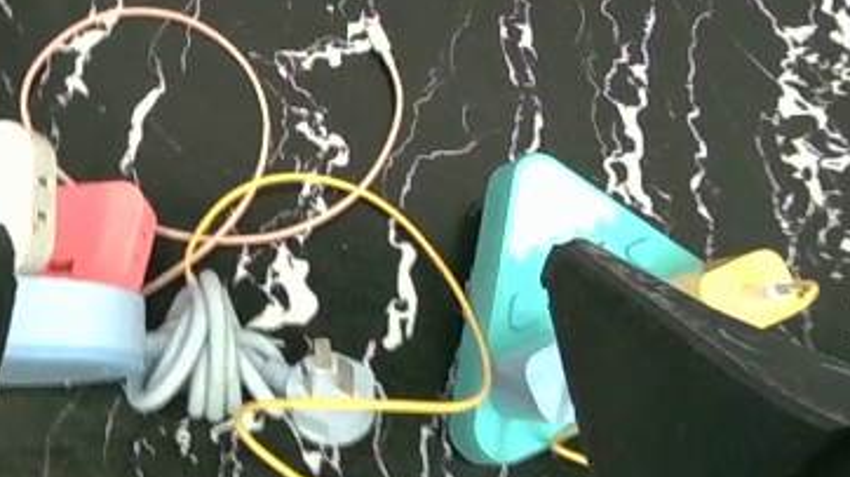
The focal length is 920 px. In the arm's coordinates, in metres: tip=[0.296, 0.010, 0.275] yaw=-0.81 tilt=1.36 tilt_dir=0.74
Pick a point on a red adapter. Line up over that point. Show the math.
Red adapter: at (95, 236)
Going straight down, the gripper lands at: (218, 473)
Gap right in the picture ≈ -0.058 m
Gap up in the picture ≈ 0.088 m
Picture right, in the arm's axes = (cos(yaw), sin(yaw)) = (cos(-0.81), sin(-0.81)) = (0.689, -0.724)
Picture up, in the arm's axes = (-sin(yaw), cos(yaw)) = (0.724, 0.689)
Move = gap right * picture right + gap up * picture up = -0.058 * (0.689, -0.724) + 0.088 * (0.724, 0.689) = (0.024, 0.103) m
Goal = tip + move = (0.296, 0.010) + (0.024, 0.103) = (0.320, 0.113) m
Length of the move = sqrt(0.024^2 + 0.103^2) = 0.106 m
Lined up before moving (within 0.02 m)? 0.106 >= 0.02, so no
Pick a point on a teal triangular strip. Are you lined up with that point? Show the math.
Teal triangular strip: at (510, 292)
Going straight down, the gripper lands at: (218, 473)
Gap right in the picture ≈ 0.119 m
Gap up in the picture ≈ 0.070 m
Picture right, in the arm's axes = (cos(yaw), sin(yaw)) = (cos(-0.81), sin(-0.81)) = (0.689, -0.724)
Picture up, in the arm's axes = (-sin(yaw), cos(yaw)) = (0.724, 0.689)
Move = gap right * picture right + gap up * picture up = 0.119 * (0.689, -0.724) + 0.070 * (0.724, 0.689) = (0.133, -0.038) m
Goal = tip + move = (0.296, 0.010) + (0.133, -0.038) = (0.429, -0.028) m
Length of the move = sqrt(0.133^2 + (-0.038)^2) = 0.138 m
Lined up (within 0.02 m)? 0.138 >= 0.02, so no
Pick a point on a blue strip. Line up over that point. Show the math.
Blue strip: at (71, 323)
Going straight down, the gripper lands at: (218, 473)
Gap right in the picture ≈ -0.055 m
Gap up in the picture ≈ 0.035 m
Picture right, in the arm's axes = (cos(yaw), sin(yaw)) = (cos(-0.81), sin(-0.81)) = (0.689, -0.724)
Picture up, in the arm's axes = (-sin(yaw), cos(yaw)) = (0.724, 0.689)
Move = gap right * picture right + gap up * picture up = -0.055 * (0.689, -0.724) + 0.035 * (0.724, 0.689) = (-0.013, 0.064) m
Goal = tip + move = (0.296, 0.010) + (-0.013, 0.064) = (0.283, 0.074) m
Length of the move = sqrt((-0.013)^2 + 0.064^2) = 0.065 m
Lined up before moving (within 0.02 m)? 0.065 >= 0.02, so no
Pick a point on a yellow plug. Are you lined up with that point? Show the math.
Yellow plug: at (754, 287)
Going straight down, the gripper lands at: (218, 473)
Gap right in the picture ≈ 0.206 m
Gap up in the picture ≈ 0.064 m
Picture right, in the arm's axes = (cos(yaw), sin(yaw)) = (cos(-0.81), sin(-0.81)) = (0.689, -0.724)
Picture up, in the arm's axes = (-sin(yaw), cos(yaw)) = (0.724, 0.689)
Move = gap right * picture right + gap up * picture up = 0.206 * (0.689, -0.724) + 0.064 * (0.724, 0.689) = (0.188, -0.105) m
Goal = tip + move = (0.296, 0.010) + (0.188, -0.105) = (0.484, -0.095) m
Length of the move = sqrt(0.188^2 + (-0.105)^2) = 0.215 m
Lined up (within 0.02 m)? 0.215 >= 0.02, so no
